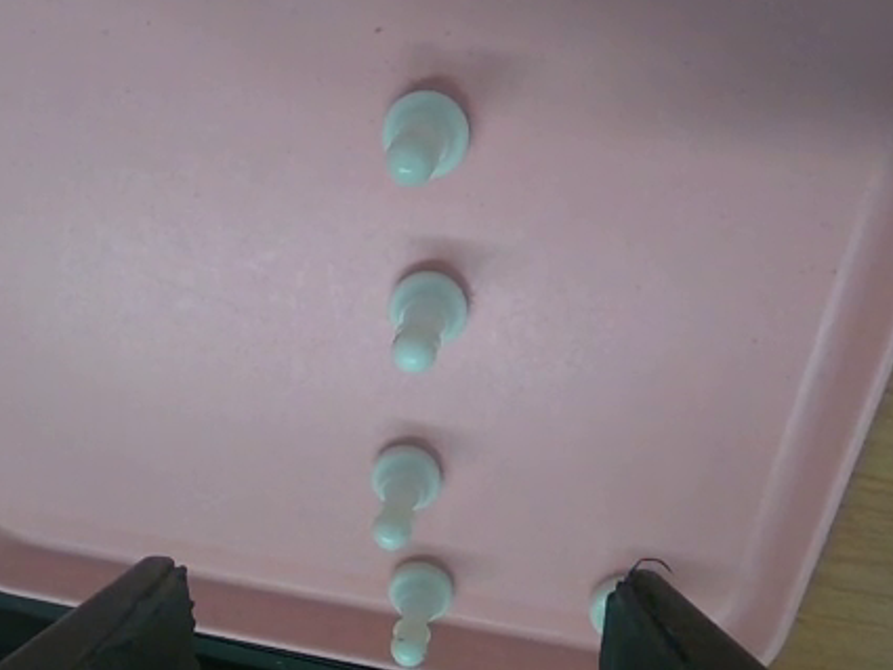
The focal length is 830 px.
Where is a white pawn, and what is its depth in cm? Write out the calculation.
Position in the image: (421, 584)
Edge pixels: (421, 561), (421, 662)
Size in pixels = 662 - 561 = 101 px
Real size ≈ 2.3 cm
Depth = focal length · real size / size in pixels = 830 · 2.3 / 101 = 18.9 cm
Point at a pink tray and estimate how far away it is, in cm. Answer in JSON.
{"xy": [80, 64], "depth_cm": 15.9}
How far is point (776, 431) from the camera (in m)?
0.168
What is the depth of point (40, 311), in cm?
18.8
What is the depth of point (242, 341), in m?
0.181
